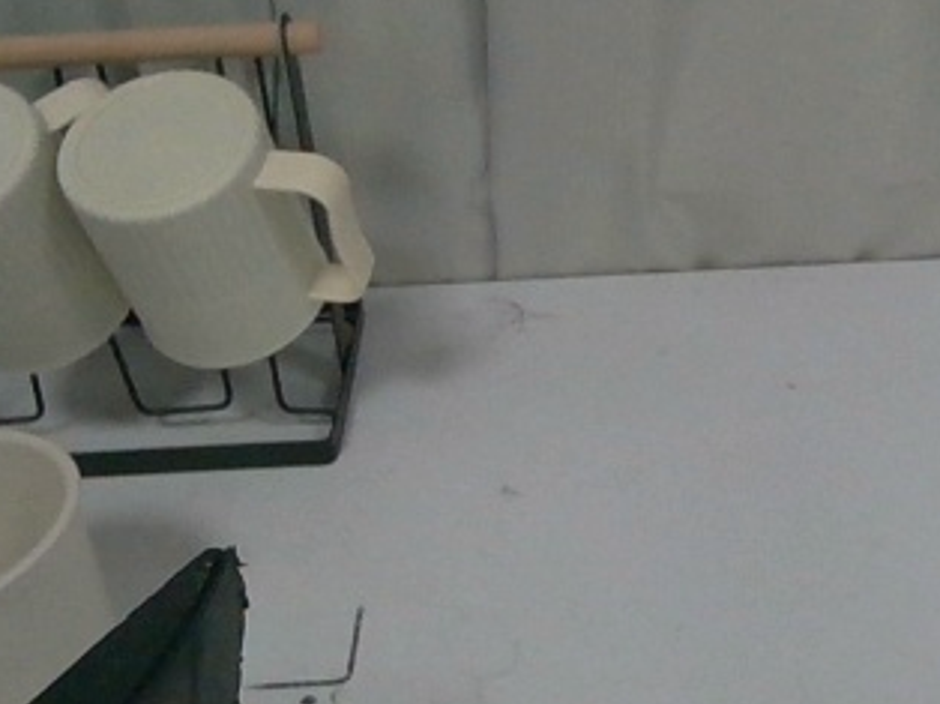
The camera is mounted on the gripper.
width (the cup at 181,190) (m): 0.084
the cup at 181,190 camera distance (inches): 16.6
